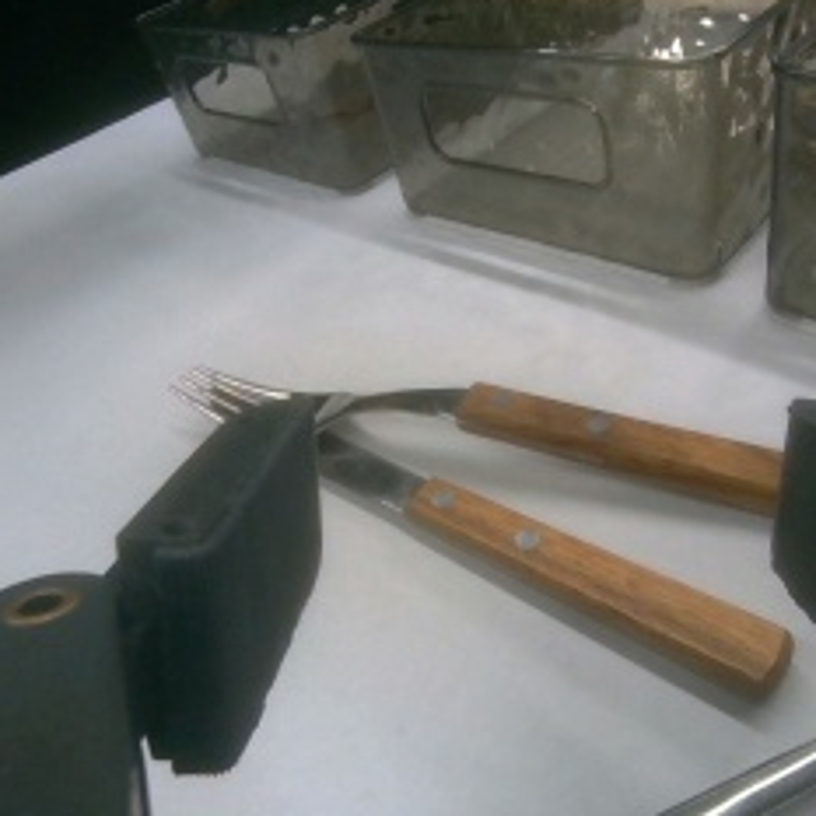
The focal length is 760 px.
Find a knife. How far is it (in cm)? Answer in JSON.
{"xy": [695, 628], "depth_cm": 15.7}
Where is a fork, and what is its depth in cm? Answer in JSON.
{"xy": [723, 471], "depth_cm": 18.3}
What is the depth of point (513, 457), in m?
0.22
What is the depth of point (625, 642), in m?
0.17
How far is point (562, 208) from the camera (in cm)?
27.6
